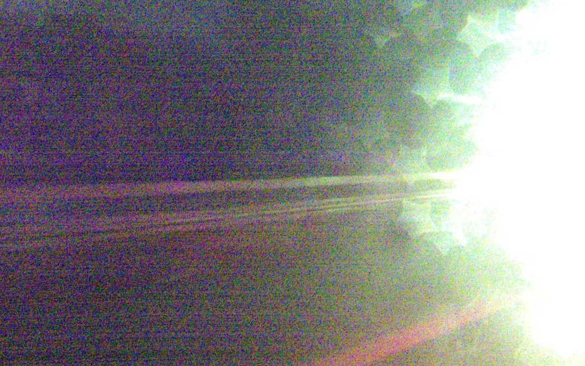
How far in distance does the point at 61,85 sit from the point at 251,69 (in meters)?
49.5

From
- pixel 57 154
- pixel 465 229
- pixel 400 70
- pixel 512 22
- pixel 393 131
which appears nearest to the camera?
pixel 465 229

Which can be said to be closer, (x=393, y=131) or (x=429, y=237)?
(x=429, y=237)

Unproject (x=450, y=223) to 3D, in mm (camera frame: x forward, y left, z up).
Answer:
(11906, -3451, -847)

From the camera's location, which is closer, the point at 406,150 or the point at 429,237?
the point at 429,237

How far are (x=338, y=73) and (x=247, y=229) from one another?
181 ft

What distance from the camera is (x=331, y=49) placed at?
59748 mm

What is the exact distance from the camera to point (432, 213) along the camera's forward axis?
1240 centimetres

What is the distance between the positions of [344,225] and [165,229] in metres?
4.28

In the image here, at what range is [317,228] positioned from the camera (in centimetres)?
997

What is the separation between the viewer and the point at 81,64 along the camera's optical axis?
14.5 m

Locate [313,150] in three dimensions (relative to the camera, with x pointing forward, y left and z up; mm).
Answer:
(20891, -821, 1238)

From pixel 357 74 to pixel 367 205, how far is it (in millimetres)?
53802

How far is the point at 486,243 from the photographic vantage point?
31.7 feet

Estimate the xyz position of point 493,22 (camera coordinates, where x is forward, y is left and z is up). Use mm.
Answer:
(31015, -11661, 8973)

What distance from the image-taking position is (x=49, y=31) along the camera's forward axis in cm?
1458

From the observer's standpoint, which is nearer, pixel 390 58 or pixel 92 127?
pixel 92 127

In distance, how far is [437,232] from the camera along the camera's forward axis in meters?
10.9

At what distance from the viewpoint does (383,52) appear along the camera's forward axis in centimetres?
7157

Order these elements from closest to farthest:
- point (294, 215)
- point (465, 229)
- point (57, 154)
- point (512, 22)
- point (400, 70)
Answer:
point (294, 215), point (465, 229), point (57, 154), point (512, 22), point (400, 70)

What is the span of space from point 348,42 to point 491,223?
156 ft

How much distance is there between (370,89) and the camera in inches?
2428

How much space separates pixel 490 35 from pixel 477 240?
2272 centimetres
